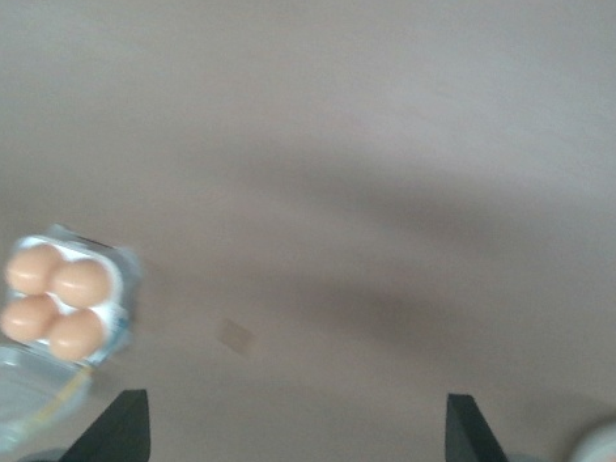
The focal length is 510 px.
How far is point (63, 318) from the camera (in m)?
0.416
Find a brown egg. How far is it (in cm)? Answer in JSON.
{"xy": [28, 271], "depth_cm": 40.6}
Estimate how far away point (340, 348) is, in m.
0.414
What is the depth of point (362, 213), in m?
0.395
